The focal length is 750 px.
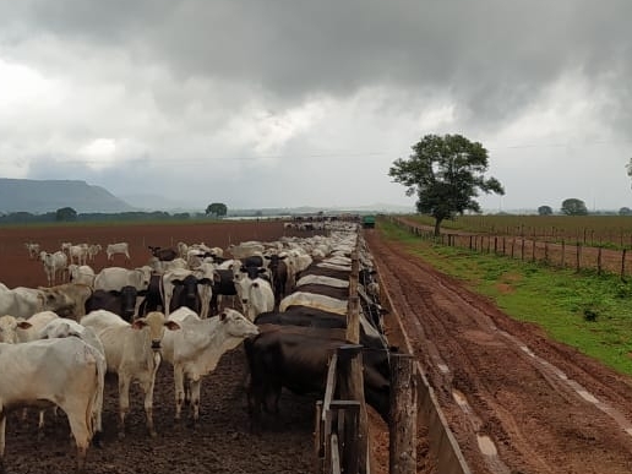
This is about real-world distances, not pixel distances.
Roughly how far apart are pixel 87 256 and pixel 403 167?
125 feet

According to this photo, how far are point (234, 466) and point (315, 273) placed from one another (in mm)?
12904

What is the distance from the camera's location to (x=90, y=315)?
1227cm

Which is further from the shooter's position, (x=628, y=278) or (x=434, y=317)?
(x=628, y=278)

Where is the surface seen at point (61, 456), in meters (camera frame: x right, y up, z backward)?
(-3.11, -2.75, -9.73)

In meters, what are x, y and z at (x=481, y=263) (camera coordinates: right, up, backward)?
(8.77, -1.46, -38.18)

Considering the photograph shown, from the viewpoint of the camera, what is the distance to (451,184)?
218 ft

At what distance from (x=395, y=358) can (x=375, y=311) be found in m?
9.50

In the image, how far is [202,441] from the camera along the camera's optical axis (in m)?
10.3

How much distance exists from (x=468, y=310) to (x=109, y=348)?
12515 mm

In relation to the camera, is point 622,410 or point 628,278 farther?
point 628,278

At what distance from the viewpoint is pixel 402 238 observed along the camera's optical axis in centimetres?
7329

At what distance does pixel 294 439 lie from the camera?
10.5 meters

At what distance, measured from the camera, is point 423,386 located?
27.6ft

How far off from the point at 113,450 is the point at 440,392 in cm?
517

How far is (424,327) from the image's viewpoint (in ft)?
60.4

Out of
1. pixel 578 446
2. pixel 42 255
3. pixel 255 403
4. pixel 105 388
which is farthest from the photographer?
pixel 42 255

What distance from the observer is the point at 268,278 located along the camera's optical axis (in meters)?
22.4

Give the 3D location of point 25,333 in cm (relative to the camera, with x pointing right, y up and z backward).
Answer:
(-426, -146, -1171)

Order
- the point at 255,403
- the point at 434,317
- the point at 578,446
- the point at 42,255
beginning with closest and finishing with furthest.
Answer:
1. the point at 578,446
2. the point at 255,403
3. the point at 434,317
4. the point at 42,255

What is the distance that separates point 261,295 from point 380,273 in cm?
1462

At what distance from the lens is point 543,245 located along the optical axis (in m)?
48.4
